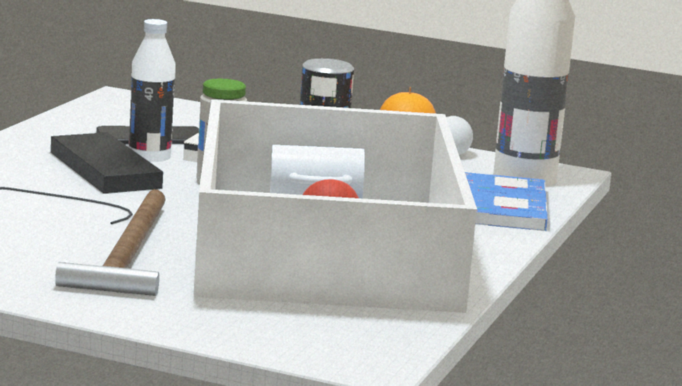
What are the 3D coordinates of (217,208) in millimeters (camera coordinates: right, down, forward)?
(-133, 17, 1990)

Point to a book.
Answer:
(509, 201)

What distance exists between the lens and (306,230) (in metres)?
2.001

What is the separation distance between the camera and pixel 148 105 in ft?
8.123

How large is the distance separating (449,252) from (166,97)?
0.617 m

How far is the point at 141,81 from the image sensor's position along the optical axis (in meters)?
2.469

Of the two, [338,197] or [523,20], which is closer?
[338,197]

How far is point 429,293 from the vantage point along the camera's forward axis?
202.7cm

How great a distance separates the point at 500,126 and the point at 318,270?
1.940 ft

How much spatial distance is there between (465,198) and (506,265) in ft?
0.626

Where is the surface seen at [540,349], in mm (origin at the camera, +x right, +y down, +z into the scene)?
(436, 342, 4051)

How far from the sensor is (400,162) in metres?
2.387

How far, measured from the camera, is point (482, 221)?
234.2 cm

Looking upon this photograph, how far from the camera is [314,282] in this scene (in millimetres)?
2019

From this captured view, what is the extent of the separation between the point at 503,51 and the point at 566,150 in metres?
1.357

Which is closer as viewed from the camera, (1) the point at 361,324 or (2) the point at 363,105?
(1) the point at 361,324

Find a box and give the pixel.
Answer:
[106, 162]

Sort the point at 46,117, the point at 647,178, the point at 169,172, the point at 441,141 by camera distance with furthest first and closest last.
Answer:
1. the point at 647,178
2. the point at 46,117
3. the point at 169,172
4. the point at 441,141

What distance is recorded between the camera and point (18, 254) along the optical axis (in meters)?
2.107
